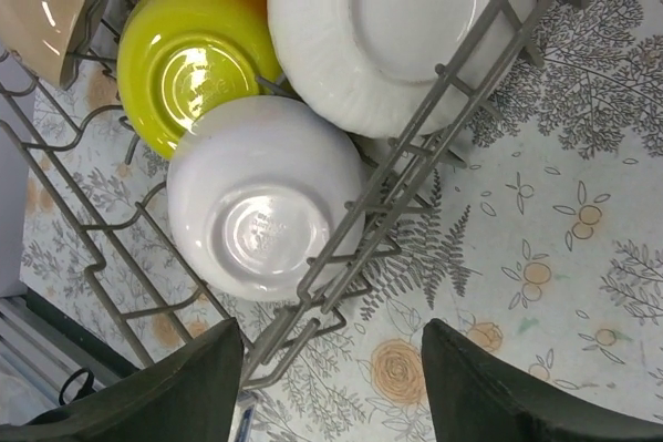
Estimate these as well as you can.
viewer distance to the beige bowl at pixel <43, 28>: 31.9 centimeters
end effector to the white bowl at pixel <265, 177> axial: 8.6 centimeters
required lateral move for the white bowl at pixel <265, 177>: Left
